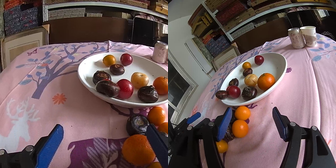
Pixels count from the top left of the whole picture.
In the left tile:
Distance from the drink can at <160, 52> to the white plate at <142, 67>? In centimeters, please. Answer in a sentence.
The distance from the white plate at <142, 67> to the drink can at <160, 52> is 14.5 centimeters.
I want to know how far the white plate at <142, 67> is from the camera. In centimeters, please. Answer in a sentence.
The estimated depth of the white plate at <142, 67> from the camera is 33.0 centimeters.
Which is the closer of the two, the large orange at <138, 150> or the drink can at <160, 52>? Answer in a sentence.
Between the drink can at <160, 52> and the large orange at <138, 150>, the nearer to the camera turns out to be the large orange.
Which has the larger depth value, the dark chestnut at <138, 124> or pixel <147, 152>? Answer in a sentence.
Of the dark chestnut at <138, 124> and pixel <147, 152>, the one sitting further away is the dark chestnut at <138, 124>.
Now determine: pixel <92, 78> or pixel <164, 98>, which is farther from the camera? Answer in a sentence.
Out of pixel <92, 78> and pixel <164, 98>, the one further from the camera is pixel <92, 78>.
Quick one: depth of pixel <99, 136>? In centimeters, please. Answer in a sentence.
From the lens, pixel <99, 136> is about 16.1 centimeters away.
